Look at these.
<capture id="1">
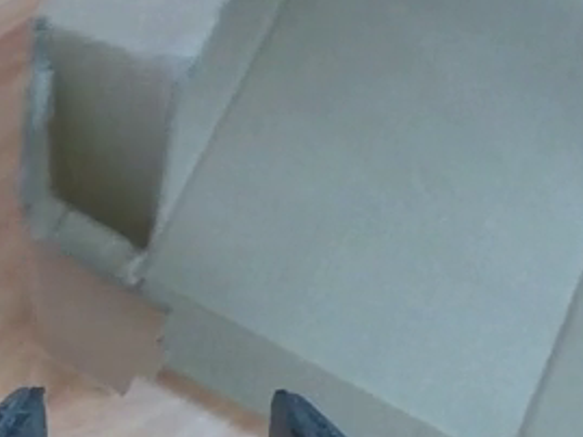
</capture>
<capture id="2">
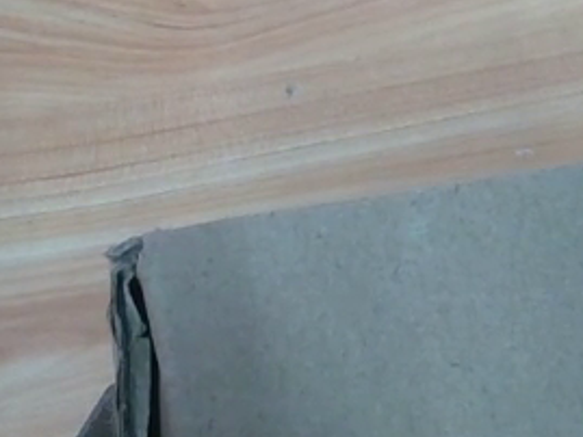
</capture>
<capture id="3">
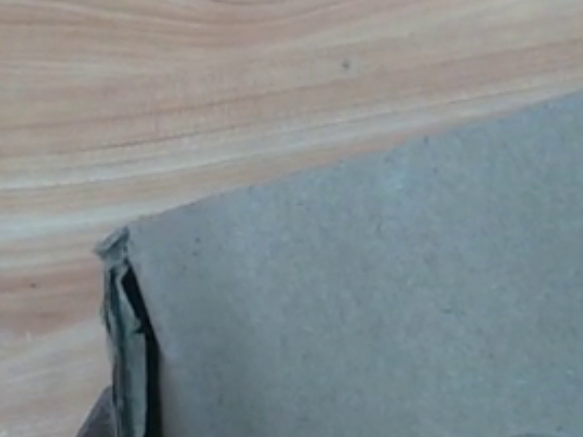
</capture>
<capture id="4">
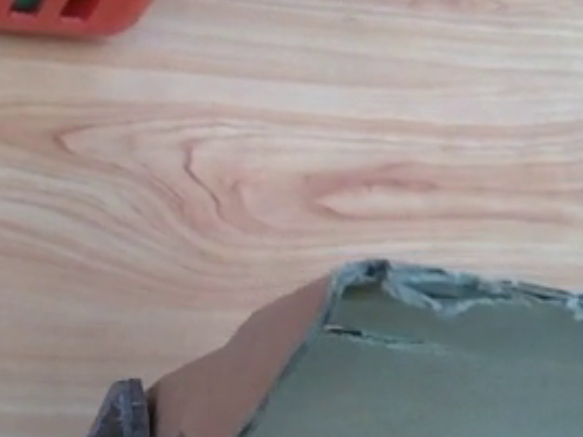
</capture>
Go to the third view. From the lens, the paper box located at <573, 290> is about 9.9 centimeters away.
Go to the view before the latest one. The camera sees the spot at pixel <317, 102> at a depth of 23.5 centimeters.
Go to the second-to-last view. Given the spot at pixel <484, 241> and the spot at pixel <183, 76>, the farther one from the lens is the spot at pixel <183, 76>.
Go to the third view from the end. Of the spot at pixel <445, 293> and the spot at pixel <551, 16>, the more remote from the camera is the spot at pixel <551, 16>.
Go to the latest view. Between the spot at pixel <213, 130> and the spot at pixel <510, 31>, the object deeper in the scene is the spot at pixel <510, 31>.
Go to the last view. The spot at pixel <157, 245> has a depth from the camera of 27.5 centimeters.
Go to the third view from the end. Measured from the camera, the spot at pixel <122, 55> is 23.2 centimeters away.
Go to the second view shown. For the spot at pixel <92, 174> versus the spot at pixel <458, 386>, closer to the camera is the spot at pixel <458, 386>.
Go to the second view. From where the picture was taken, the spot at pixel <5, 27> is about 23.1 centimeters away.
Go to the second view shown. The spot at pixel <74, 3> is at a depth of 23.4 centimeters.
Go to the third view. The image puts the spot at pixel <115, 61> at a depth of 23.3 centimeters.
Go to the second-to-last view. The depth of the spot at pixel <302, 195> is 10.2 centimeters.
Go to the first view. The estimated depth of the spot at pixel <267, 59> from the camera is 32.1 centimeters.
